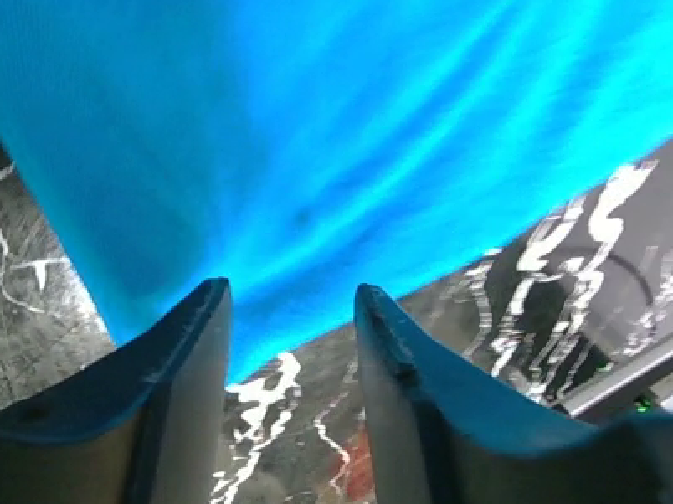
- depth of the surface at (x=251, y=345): 188mm
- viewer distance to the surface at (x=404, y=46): 146mm
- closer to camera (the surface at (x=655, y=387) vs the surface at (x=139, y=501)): the surface at (x=139, y=501)
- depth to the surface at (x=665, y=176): 292mm
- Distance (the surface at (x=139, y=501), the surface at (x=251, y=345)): 117mm
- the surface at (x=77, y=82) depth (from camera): 110mm
